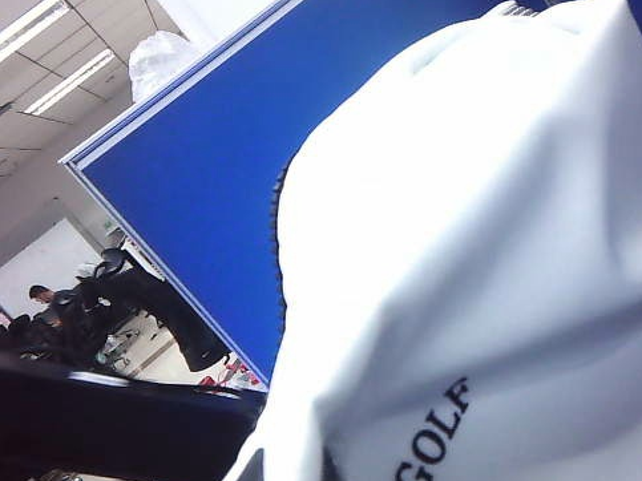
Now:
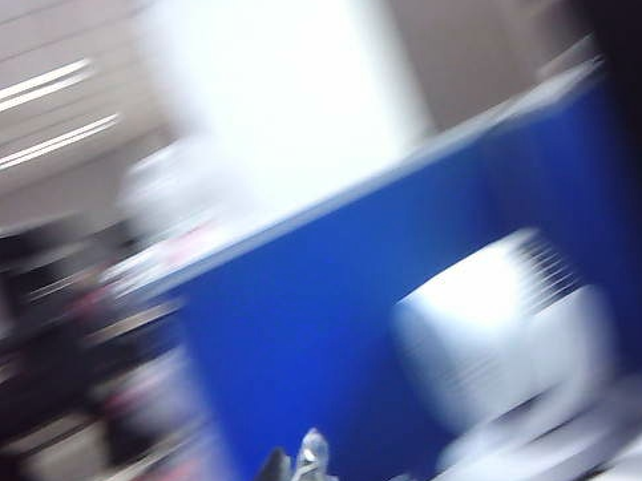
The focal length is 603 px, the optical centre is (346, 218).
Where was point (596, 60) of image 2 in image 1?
out of view
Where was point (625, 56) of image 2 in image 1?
out of view
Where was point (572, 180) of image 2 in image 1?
out of view
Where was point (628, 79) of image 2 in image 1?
out of view
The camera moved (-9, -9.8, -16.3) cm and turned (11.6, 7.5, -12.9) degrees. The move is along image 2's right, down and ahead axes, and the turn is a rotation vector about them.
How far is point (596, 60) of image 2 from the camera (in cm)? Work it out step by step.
Match in image 1: out of view, so can't triangulate
Depth ≈ 56.2 cm
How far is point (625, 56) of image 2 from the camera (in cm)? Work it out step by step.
Match in image 1: out of view, so can't triangulate
Depth ≈ 53.5 cm
